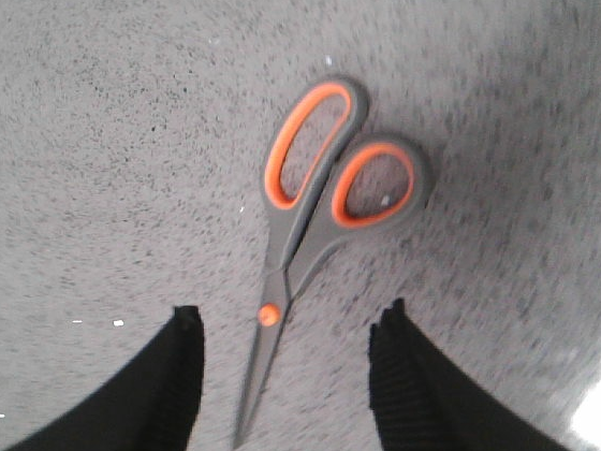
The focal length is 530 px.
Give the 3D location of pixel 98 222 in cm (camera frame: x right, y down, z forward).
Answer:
(-12.7, -0.2, 33.2)

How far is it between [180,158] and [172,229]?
0.041 metres

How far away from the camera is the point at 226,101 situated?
0.908ft

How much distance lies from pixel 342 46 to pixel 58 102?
0.682ft

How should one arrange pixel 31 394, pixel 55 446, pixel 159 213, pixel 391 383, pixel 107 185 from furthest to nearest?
pixel 31 394 > pixel 107 185 > pixel 159 213 > pixel 391 383 > pixel 55 446

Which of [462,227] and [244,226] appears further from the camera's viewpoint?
[244,226]

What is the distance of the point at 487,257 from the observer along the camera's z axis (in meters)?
0.216

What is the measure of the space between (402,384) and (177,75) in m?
0.244

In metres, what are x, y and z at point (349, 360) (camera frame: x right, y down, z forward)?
(0.023, 0.062, 0.250)

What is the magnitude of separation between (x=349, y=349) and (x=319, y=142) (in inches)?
3.86

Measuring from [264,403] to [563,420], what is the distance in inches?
5.41

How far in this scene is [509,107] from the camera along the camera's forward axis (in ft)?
0.682

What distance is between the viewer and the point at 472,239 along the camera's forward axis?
0.717ft

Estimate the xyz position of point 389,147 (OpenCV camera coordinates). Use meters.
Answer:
(0.037, -0.033, 0.223)

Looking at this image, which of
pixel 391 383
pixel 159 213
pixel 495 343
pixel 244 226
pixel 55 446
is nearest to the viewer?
pixel 55 446

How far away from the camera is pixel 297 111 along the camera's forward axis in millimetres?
245

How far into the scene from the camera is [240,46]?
270mm

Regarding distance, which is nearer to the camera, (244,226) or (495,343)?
(495,343)

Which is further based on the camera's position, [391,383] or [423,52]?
[423,52]

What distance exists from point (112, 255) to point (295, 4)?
0.185 m

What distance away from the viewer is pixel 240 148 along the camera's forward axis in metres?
0.275

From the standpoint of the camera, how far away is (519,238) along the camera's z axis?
0.209 meters

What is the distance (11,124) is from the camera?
0.373 metres
